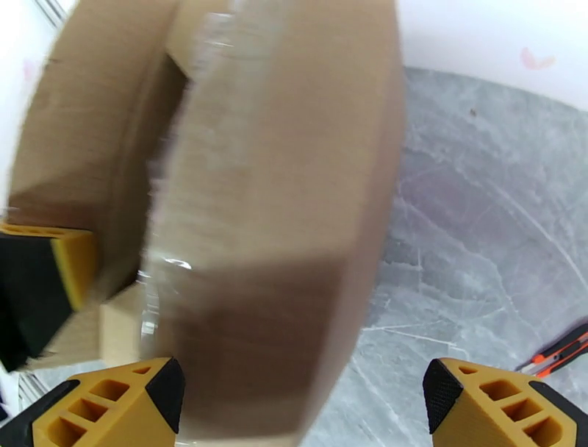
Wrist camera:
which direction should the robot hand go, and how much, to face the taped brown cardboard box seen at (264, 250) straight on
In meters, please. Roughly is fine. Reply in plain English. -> The move is 0.01 m left and 0.04 m up.
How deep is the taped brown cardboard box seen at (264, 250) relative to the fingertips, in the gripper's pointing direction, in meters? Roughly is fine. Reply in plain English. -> Close to 0.02 m.
